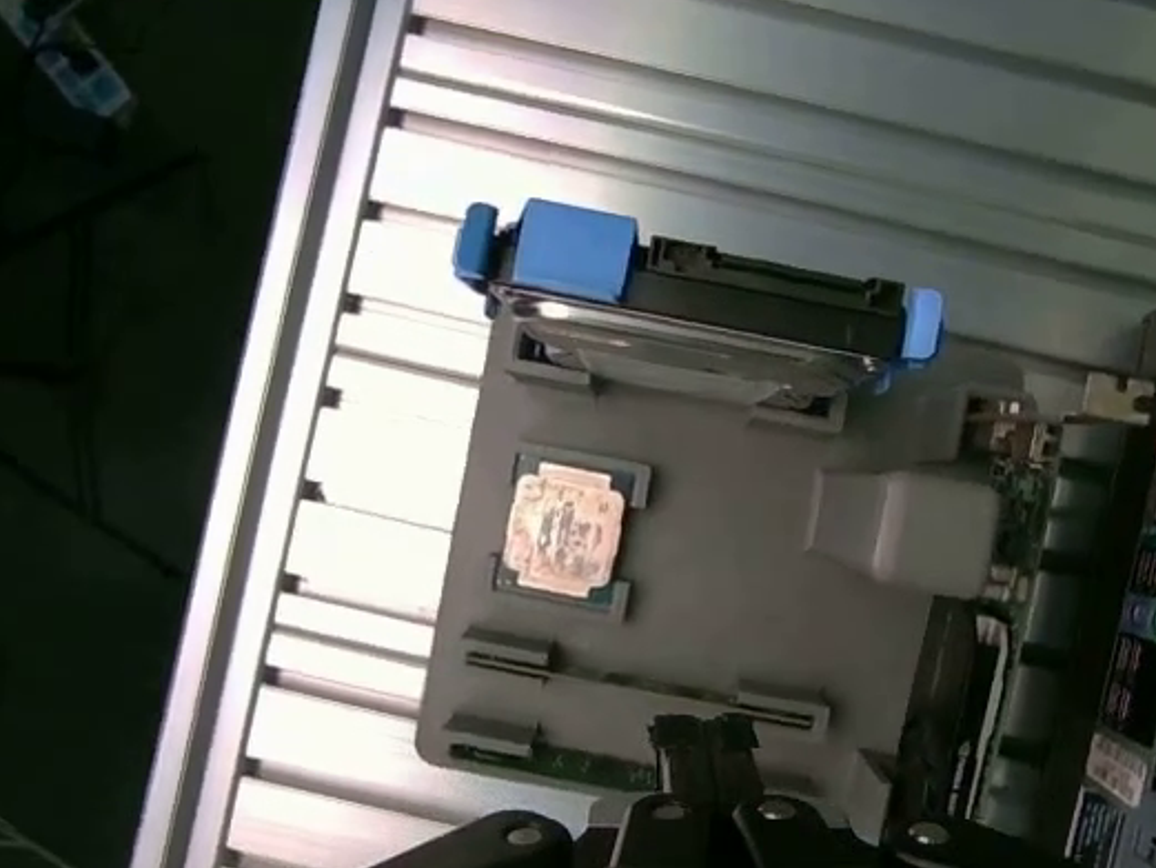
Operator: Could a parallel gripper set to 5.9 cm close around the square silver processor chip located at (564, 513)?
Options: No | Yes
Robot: Yes
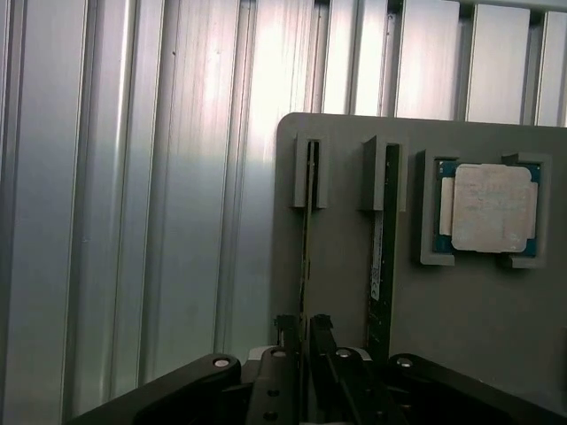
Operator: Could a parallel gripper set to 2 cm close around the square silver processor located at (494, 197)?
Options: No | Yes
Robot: No
